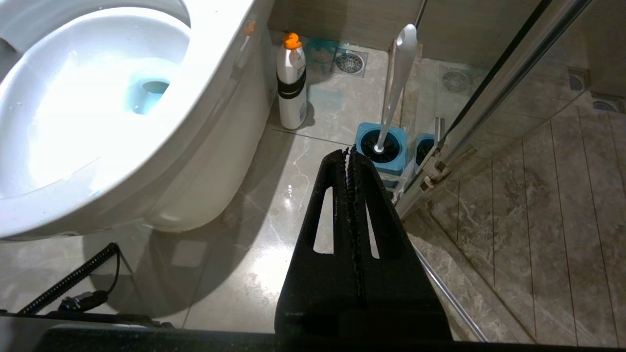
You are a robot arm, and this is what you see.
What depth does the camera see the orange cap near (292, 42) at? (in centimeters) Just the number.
61.6
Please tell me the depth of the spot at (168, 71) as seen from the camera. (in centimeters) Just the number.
58.1
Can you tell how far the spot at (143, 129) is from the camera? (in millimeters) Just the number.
354
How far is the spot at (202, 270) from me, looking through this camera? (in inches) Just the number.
27.1
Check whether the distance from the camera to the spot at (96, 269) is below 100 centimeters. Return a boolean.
true
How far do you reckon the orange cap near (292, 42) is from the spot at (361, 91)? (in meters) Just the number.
0.342
